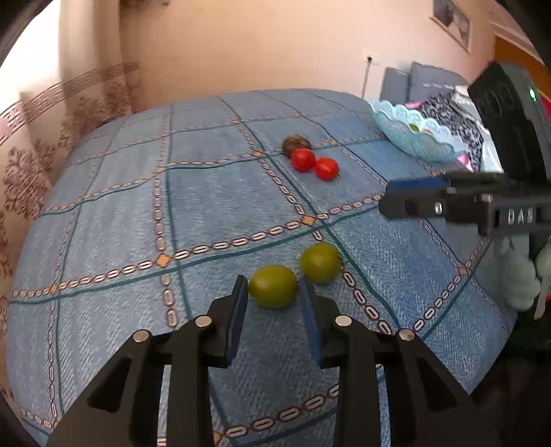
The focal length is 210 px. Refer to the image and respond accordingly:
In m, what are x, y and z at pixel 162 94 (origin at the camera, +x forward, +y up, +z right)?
(0.880, 0.731, -0.614)

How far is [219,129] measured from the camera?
31.5 centimetres

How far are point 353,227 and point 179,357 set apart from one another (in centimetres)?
17.1

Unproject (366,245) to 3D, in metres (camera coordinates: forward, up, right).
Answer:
(0.171, -0.016, 0.081)

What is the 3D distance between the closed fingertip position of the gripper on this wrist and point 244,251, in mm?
40

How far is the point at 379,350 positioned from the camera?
0.060 metres

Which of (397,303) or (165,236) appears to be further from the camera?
(165,236)

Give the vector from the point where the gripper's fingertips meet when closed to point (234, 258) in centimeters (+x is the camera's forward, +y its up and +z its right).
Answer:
(2.4, 1.1, -2.9)

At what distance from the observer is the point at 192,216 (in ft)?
0.586

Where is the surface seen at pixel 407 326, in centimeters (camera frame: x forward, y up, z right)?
(11.8, -7.2, 9.6)

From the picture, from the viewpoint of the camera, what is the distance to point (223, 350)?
0.064 metres

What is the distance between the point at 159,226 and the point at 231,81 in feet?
3.836

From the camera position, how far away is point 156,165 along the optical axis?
0.756ft

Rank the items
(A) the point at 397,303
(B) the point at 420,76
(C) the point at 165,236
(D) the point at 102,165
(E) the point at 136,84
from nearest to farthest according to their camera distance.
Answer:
(A) the point at 397,303 → (C) the point at 165,236 → (D) the point at 102,165 → (E) the point at 136,84 → (B) the point at 420,76

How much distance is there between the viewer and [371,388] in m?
0.042

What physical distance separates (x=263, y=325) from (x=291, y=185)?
14.7 cm

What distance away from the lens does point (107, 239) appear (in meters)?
0.152

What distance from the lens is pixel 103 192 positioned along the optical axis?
19.5 centimetres

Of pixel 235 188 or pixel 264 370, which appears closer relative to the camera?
pixel 264 370

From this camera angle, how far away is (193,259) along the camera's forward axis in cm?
15.0

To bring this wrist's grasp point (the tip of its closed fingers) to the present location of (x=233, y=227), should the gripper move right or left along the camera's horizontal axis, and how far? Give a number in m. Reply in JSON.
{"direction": "left", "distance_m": 0.033}

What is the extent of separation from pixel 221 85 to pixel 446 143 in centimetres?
116.3

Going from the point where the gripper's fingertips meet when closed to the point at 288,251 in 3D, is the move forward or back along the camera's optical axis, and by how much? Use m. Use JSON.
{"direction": "forward", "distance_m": 0.034}

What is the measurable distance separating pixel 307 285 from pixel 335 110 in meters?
0.441

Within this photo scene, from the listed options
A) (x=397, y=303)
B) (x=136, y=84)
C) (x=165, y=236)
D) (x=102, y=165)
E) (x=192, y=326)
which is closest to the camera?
(x=192, y=326)

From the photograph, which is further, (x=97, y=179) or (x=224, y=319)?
(x=97, y=179)

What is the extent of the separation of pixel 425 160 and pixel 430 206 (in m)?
0.271
